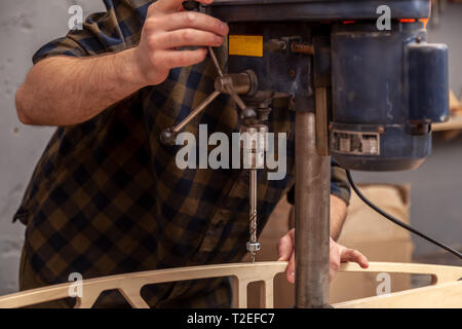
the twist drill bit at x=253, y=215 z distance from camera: 2.14 metres
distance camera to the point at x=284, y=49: 2.04 metres
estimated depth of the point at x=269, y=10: 2.02 metres
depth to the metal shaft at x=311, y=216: 2.17 metres
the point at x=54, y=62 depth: 2.53 metres
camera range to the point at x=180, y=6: 2.15 metres
